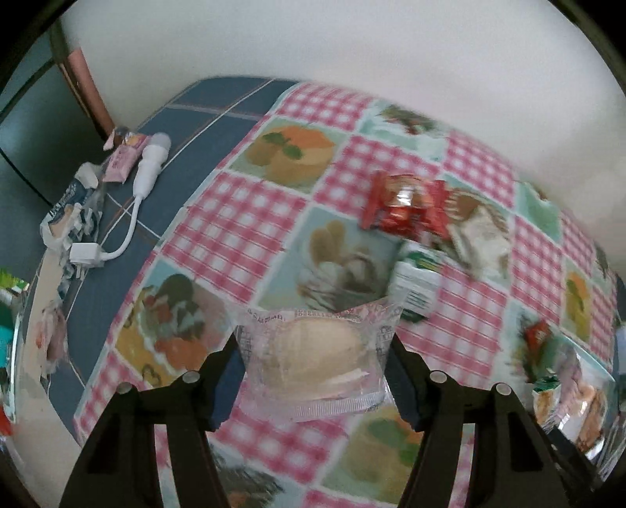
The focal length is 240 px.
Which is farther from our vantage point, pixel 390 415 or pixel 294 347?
pixel 390 415

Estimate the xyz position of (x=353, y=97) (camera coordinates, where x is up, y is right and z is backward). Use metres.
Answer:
(0.263, 0.064, -0.298)

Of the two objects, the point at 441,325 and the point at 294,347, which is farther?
the point at 441,325

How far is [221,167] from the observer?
26.7 cm

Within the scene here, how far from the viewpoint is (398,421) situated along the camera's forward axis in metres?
0.163

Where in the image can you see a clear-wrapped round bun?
(317,358)

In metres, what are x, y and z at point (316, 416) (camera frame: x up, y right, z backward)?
(-0.065, 0.002, -0.091)

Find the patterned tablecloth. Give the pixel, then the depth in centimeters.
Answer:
(243, 231), 23.1 centimeters

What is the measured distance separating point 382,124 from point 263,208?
200 mm

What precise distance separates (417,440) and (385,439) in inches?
1.22

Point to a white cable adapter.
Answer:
[147,174]

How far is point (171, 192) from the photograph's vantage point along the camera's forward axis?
0.256 m

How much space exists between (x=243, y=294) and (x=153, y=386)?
0.132 metres

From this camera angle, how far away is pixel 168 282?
8.32 inches

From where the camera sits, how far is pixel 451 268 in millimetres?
214

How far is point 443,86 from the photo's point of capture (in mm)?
246

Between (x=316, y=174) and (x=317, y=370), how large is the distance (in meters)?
0.222

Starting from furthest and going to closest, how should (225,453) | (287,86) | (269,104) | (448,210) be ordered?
(287,86) > (269,104) > (448,210) > (225,453)

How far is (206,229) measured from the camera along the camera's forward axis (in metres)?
0.233

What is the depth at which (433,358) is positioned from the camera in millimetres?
182
